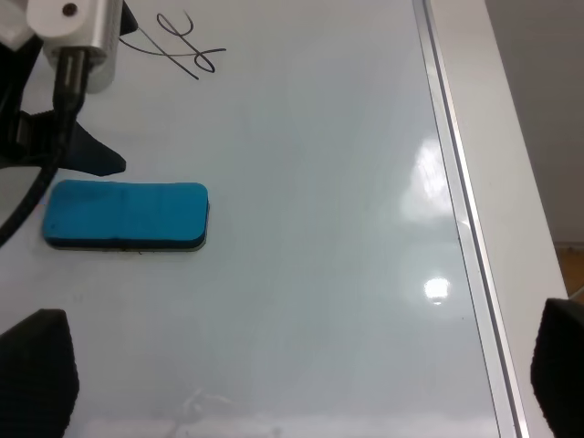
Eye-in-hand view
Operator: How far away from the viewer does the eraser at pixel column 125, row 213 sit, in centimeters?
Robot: Its depth is about 37.7 centimeters.
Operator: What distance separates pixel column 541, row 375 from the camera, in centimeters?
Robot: It's 11.0 centimeters away.
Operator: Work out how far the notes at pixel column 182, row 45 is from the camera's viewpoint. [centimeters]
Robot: About 51.3 centimeters from the camera.
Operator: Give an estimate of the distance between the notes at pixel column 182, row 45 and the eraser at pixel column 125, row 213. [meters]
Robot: About 0.209 meters apart.
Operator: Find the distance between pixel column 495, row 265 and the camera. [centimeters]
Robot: I'd say 39.9 centimeters.
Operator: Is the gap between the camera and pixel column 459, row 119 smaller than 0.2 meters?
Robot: no
